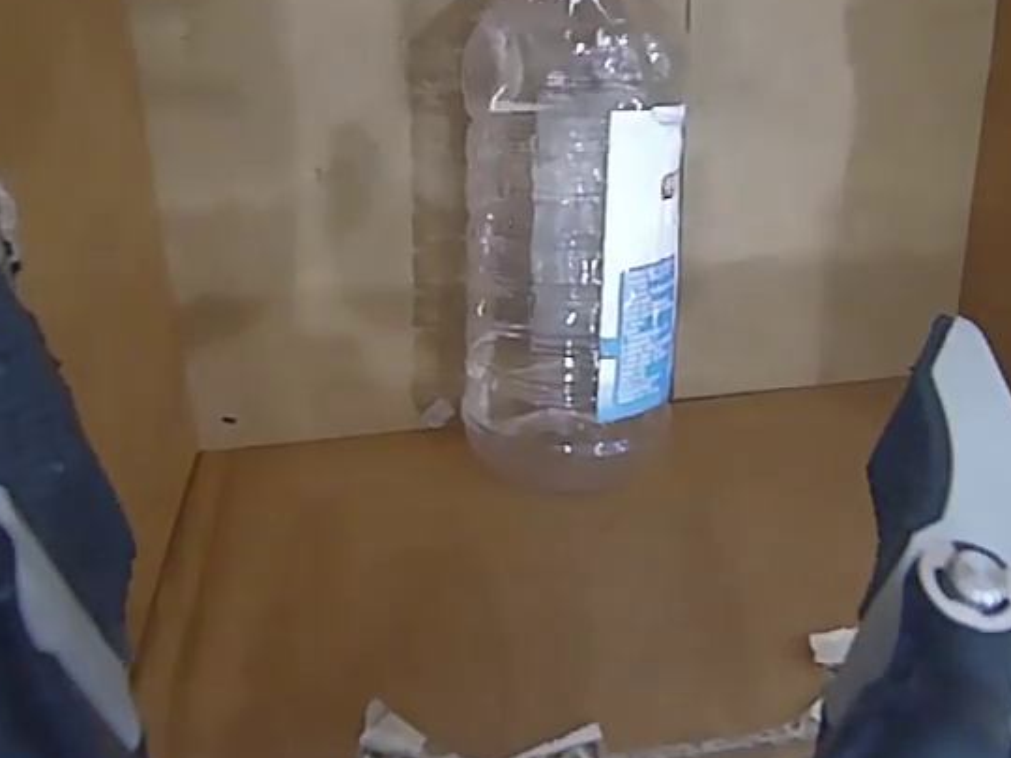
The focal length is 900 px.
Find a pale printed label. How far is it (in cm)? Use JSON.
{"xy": [646, 139], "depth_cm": 24.6}
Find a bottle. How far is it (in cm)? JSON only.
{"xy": [571, 77], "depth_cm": 24.8}
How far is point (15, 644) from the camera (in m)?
0.08
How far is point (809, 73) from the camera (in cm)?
30.4
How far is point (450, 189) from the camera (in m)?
0.30
